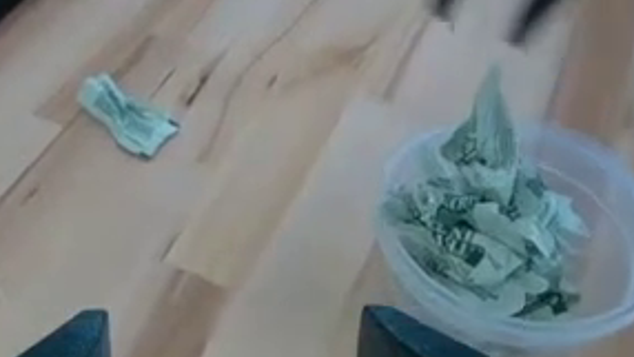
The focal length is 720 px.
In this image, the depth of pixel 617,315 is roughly 26.0 cm.
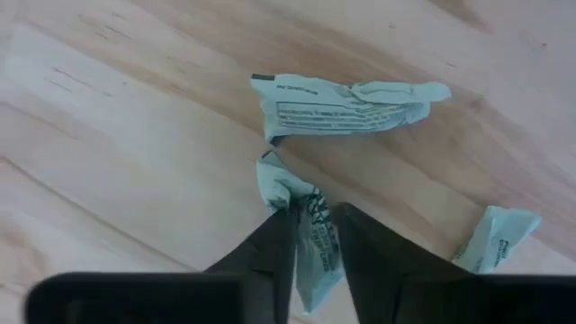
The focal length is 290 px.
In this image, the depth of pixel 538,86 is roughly 9.7 cm.
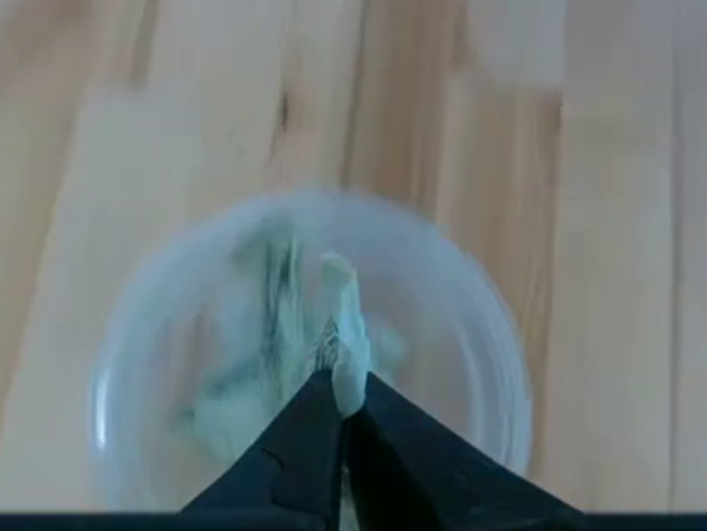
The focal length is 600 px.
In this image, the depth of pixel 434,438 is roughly 7.8 cm.
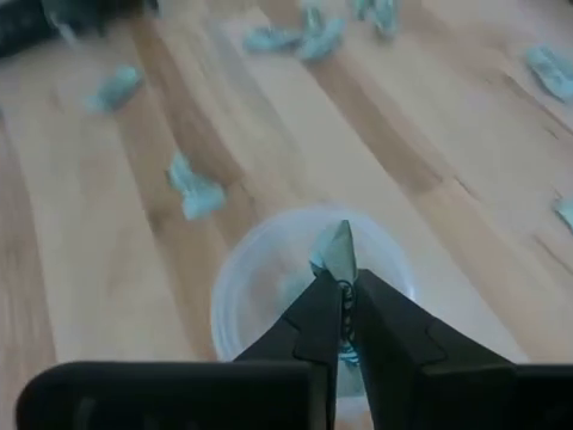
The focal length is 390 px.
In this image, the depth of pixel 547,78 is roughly 28.2 cm.
